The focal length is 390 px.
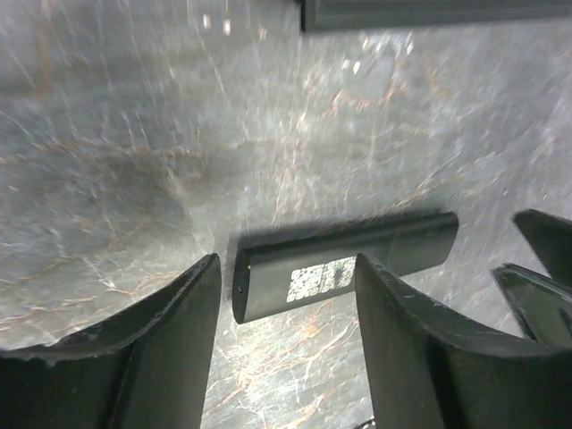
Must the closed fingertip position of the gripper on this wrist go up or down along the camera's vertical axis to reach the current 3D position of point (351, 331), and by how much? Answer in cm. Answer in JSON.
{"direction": "down", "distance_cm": 5.9}

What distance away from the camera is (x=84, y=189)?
129mm

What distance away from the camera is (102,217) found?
137 mm

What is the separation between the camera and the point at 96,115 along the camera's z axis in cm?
12.1

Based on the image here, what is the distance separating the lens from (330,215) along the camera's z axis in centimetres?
19.7

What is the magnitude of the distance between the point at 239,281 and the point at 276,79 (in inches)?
3.44

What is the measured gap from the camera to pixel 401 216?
0.754 ft

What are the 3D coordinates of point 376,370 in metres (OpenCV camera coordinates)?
(0.025, 0.043, 0.107)

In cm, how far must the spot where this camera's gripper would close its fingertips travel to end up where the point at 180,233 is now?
4.5

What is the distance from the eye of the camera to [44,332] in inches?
5.70

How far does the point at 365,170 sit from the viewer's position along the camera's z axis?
0.20 metres

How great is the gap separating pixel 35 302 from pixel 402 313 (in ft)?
0.41

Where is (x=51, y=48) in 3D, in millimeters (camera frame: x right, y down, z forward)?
(-65, -46, 108)

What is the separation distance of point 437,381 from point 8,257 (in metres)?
0.13

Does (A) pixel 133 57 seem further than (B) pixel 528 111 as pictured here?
No

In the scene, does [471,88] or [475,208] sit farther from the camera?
[475,208]

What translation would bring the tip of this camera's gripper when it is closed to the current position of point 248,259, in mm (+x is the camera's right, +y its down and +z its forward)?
(-17, 0, 18)

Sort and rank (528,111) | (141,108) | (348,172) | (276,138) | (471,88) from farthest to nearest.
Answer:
(528,111) > (471,88) > (348,172) > (276,138) > (141,108)

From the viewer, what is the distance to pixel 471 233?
28.6 centimetres

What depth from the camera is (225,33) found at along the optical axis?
13.0 centimetres

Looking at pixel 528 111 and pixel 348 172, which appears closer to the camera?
pixel 348 172

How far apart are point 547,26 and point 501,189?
10.9 cm

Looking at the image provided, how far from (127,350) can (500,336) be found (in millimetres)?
70

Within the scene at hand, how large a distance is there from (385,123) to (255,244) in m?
0.09

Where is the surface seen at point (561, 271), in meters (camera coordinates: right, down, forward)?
(0.180, 0.037, 0.247)

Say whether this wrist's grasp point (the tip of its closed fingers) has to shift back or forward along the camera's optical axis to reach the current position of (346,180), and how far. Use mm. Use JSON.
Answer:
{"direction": "forward", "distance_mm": 42}

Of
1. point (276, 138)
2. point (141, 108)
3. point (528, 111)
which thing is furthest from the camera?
point (528, 111)
